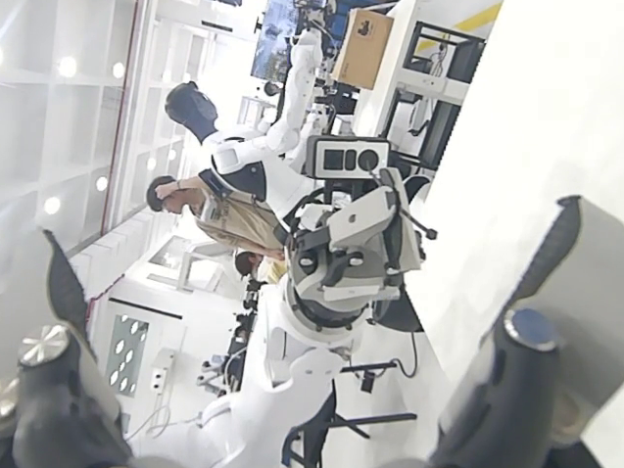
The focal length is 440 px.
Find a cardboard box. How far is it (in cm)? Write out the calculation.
Pixel: (367, 34)
Edge pixels: (353, 86), (372, 12)
Span in the image = sqrt((372 - 353)^2 + (86 - 12)^2) = 76 px
Actual span: about 29.8 cm
Depth = focal length * actual span / span in the image = 440 * 29.8 / 76 = 172.5 cm
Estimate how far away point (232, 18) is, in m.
5.072
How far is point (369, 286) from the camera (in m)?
0.283
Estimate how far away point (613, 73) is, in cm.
31.9
